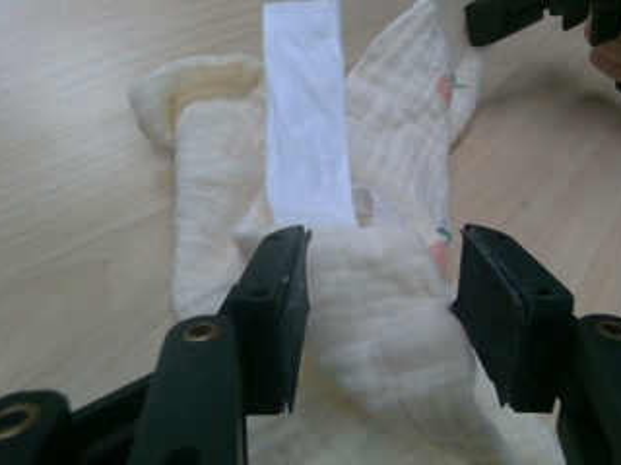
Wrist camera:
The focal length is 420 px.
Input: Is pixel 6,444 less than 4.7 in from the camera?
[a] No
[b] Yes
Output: b
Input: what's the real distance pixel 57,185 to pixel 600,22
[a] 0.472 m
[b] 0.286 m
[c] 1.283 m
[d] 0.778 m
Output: b
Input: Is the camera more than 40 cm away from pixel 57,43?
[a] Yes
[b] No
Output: b
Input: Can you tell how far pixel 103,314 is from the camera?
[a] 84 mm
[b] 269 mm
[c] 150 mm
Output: c
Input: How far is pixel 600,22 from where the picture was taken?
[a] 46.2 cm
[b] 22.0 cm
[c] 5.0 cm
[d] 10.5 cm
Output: b
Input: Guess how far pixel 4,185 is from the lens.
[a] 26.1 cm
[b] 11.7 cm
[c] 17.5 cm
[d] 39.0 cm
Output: c
